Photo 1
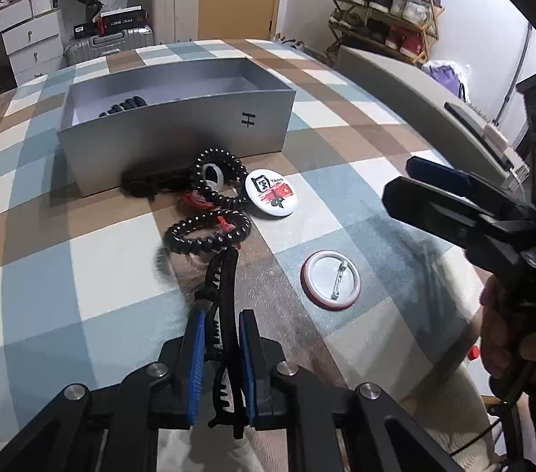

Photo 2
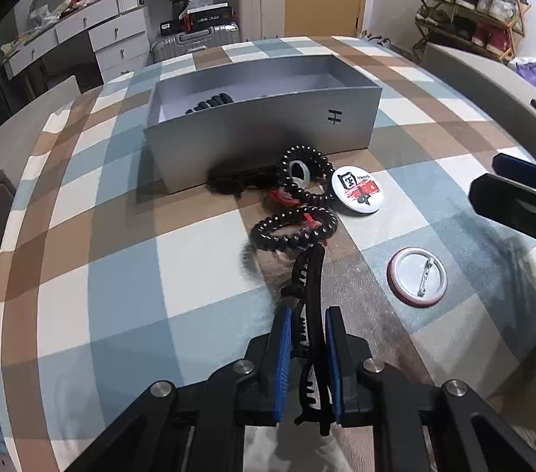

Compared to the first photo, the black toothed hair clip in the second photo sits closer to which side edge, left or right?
right

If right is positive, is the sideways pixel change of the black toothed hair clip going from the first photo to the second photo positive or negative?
positive

